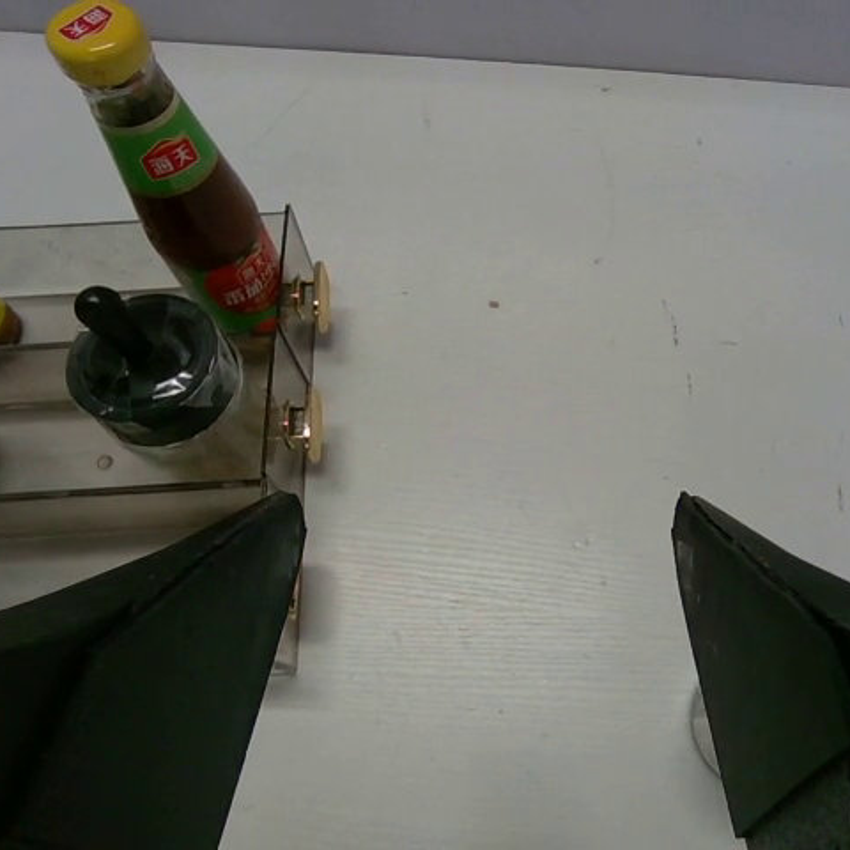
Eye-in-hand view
the sauce bottle located at (199,213) separation from fingertips = 237 mm.
the yellow cap located at (96,39) distance along gripper axis = 179 mm.
sideways alignment to the yellow cap located at (96,39) = 143 mm to the left.
